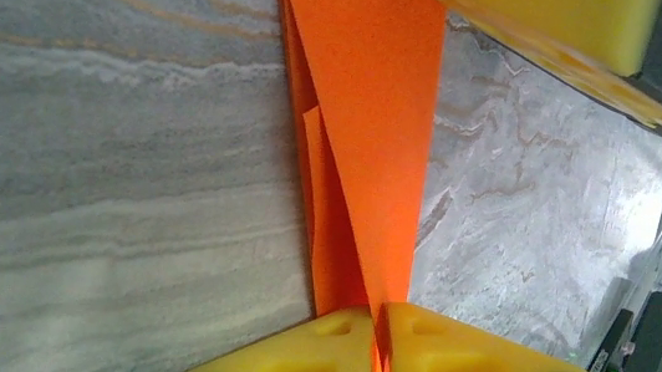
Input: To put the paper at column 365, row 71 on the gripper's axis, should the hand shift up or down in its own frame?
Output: up
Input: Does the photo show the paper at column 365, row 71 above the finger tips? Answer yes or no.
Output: Yes.
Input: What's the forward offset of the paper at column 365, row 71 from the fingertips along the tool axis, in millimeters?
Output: 8
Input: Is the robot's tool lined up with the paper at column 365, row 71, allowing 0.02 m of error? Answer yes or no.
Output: No.
